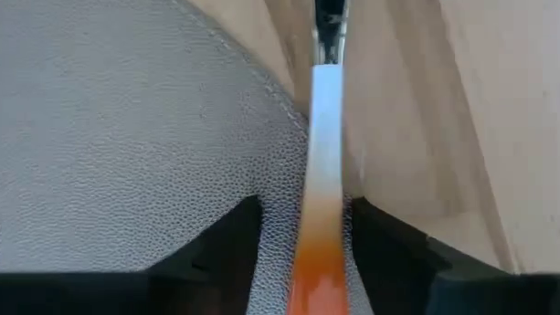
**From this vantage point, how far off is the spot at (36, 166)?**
10.4 cm

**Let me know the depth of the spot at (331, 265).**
9.7 cm

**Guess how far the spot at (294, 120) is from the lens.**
10.0 cm

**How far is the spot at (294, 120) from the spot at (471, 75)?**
6.0 cm

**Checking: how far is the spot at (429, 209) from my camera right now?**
10.2 cm

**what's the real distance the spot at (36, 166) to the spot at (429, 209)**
13.9 cm

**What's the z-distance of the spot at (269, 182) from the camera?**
10.2 cm

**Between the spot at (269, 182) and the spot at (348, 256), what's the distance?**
3.7 cm

